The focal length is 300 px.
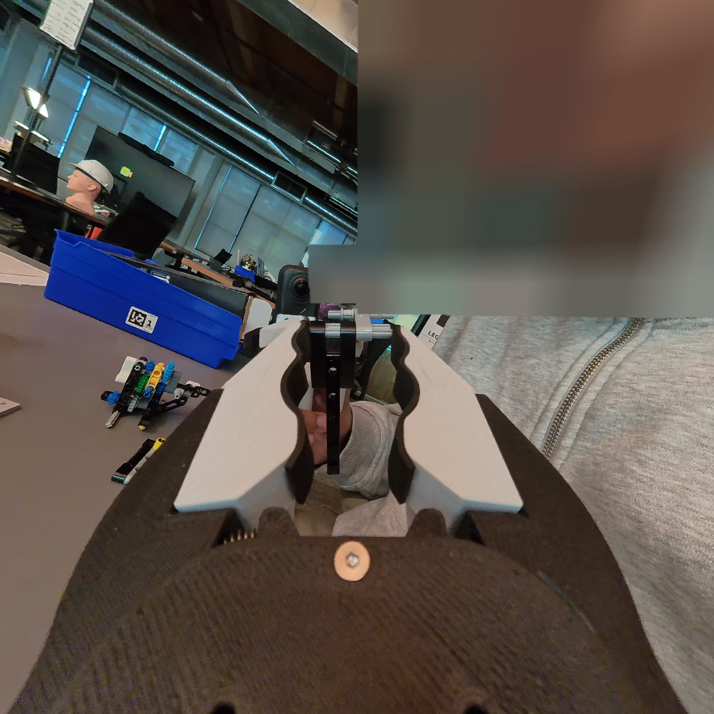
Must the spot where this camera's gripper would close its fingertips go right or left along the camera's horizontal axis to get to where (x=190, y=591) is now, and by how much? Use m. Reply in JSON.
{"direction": "left", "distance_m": 0.026}

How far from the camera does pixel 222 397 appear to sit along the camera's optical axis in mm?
90

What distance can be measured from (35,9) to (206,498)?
7379 millimetres

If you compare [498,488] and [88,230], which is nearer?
[498,488]

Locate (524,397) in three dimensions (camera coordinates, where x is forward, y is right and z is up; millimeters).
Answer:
(219, 123, -30)

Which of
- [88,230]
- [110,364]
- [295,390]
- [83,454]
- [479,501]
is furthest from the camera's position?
[88,230]

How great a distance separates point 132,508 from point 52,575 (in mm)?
156

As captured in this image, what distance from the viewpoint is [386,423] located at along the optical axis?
1.094ft

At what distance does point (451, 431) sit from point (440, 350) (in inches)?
10.53

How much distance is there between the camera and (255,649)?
41 millimetres

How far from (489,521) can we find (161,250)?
4.690 meters

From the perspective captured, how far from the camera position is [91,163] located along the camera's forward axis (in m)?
2.295

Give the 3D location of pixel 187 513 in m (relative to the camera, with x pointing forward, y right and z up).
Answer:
(0.061, -0.034, -0.032)

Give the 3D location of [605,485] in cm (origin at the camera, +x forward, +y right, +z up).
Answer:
(14.7, 12.2, -6.3)

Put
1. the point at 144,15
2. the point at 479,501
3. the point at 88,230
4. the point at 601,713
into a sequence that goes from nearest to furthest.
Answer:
the point at 601,713
the point at 479,501
the point at 88,230
the point at 144,15

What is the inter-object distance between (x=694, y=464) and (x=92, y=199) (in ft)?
11.221

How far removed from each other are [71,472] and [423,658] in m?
0.265

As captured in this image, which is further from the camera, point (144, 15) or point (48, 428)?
point (144, 15)

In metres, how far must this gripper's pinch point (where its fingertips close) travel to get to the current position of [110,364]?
0.369

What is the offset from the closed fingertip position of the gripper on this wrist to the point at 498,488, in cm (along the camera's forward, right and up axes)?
(-8.7, 3.1, -4.3)

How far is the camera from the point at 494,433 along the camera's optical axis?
7.9 cm

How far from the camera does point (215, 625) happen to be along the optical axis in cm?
4.3

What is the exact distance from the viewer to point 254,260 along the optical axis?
265.1 cm

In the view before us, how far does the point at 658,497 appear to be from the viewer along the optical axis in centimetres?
12.7

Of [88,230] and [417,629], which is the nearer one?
[417,629]

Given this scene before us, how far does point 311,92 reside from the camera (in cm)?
366.4

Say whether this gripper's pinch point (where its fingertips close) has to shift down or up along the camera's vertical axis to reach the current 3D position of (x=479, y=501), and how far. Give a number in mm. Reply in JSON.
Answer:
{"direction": "down", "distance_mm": 45}
